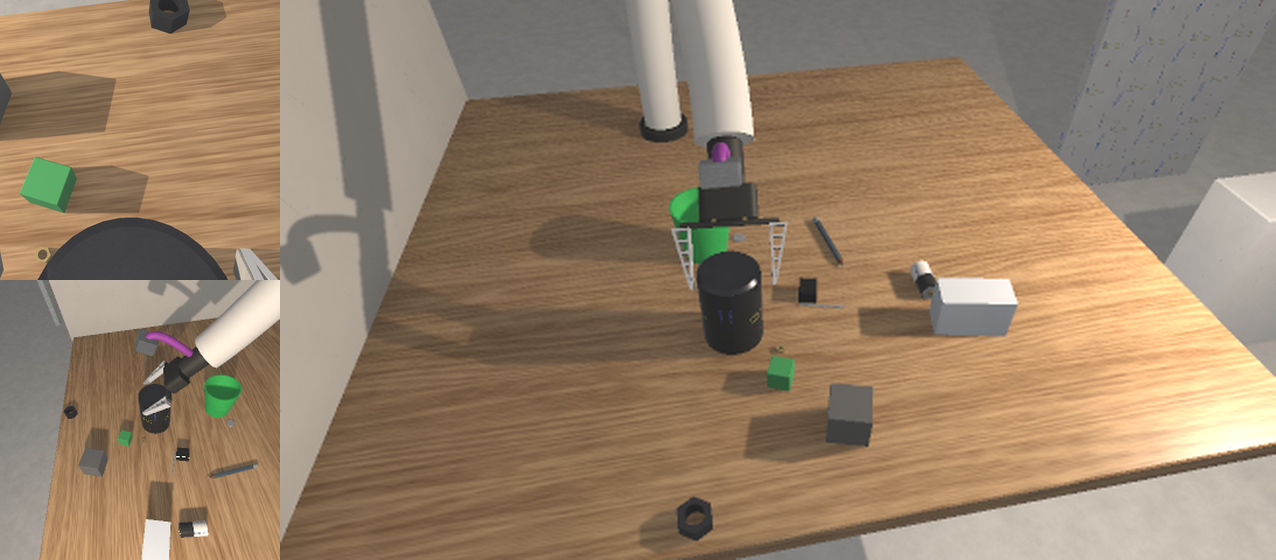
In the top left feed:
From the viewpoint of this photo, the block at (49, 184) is 8.4 inches away.
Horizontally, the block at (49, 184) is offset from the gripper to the left.
